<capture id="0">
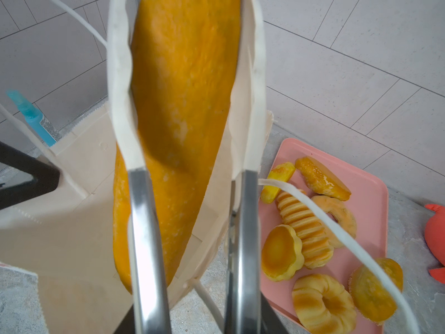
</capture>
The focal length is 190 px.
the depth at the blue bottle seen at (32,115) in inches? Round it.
11 inches
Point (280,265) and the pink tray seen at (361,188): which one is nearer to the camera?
point (280,265)
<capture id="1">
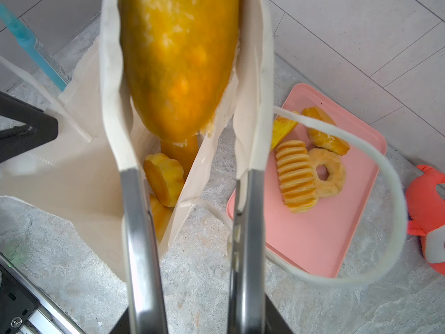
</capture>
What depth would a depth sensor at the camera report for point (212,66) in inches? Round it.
3 inches
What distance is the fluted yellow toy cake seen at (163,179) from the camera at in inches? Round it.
11 inches
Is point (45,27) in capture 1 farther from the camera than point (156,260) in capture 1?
yes
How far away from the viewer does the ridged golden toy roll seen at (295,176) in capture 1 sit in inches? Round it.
16 inches
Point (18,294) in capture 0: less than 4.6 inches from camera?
no
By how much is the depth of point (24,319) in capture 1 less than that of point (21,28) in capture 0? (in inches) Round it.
3 inches
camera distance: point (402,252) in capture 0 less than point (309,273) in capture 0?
no
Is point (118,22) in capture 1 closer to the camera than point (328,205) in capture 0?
yes
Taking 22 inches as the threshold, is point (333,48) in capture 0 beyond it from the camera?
no
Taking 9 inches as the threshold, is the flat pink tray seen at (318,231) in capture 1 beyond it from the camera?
yes
